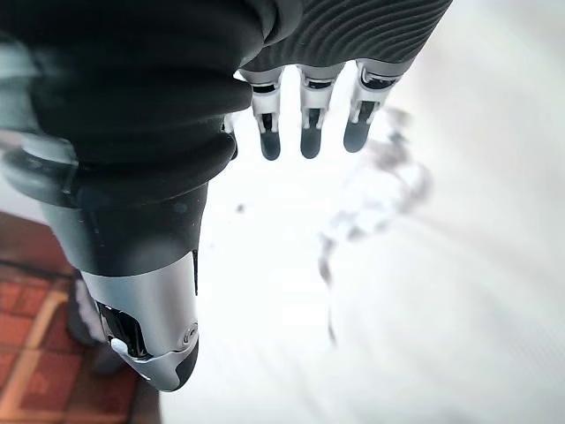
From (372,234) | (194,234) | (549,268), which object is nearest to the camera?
(194,234)

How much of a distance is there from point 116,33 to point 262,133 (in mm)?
131

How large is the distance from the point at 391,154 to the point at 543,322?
8.04 inches

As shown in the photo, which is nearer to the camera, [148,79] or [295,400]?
[148,79]

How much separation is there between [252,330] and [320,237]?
18.9 cm

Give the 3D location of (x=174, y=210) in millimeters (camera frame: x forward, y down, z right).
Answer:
(68, -4, -23)

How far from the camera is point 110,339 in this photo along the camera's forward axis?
88 mm

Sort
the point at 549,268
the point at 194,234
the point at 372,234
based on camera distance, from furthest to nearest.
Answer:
the point at 372,234 > the point at 549,268 > the point at 194,234

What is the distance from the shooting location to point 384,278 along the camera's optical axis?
0.300 m

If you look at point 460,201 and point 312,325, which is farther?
point 312,325

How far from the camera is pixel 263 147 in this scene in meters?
0.182

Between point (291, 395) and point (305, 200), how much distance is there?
0.282 metres

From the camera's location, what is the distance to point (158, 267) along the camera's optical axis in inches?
2.90

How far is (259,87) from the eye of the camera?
131 mm

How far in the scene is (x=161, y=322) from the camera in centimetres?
8.5

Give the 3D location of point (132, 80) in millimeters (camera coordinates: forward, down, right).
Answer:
(48, -25, -24)

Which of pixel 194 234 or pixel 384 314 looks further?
pixel 384 314

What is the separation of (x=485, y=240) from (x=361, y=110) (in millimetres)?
186

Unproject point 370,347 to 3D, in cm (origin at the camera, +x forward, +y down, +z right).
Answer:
(32.1, 13.8, 11.4)

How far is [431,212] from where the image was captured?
0.276 meters

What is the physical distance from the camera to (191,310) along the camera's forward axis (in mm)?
92

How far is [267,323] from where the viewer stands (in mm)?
413

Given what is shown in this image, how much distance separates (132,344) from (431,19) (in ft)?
0.448
